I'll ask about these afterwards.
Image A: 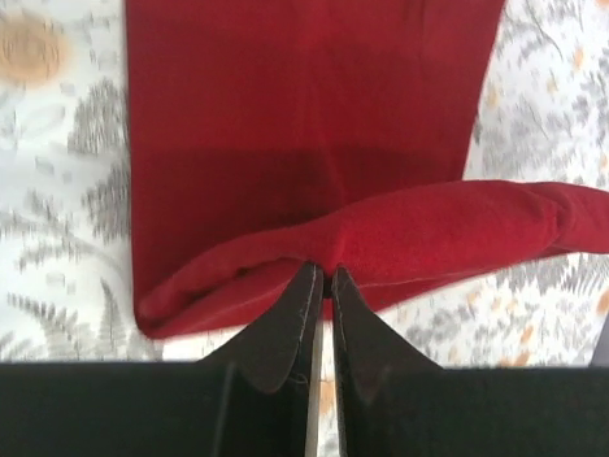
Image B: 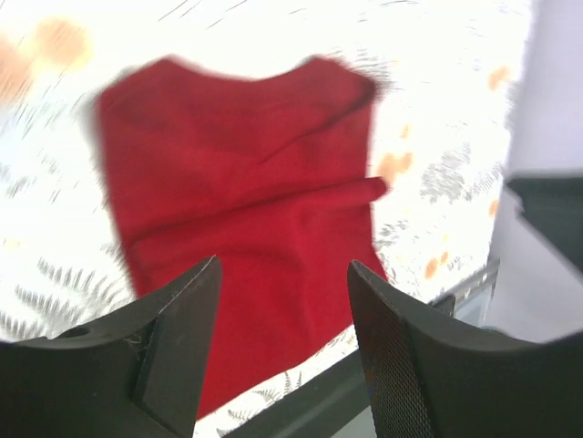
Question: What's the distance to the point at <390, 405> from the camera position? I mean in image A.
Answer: It's roughly 3 cm from the lens.

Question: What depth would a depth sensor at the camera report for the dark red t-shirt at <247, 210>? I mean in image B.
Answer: Close to 29 cm.

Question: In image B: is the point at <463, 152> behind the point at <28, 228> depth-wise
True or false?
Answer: True.

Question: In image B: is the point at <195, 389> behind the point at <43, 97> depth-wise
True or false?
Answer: False.

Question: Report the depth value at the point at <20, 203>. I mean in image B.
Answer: The depth is 20 cm.

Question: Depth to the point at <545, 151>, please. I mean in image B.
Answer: About 62 cm from the camera.

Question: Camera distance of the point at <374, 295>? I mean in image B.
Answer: 10 cm.

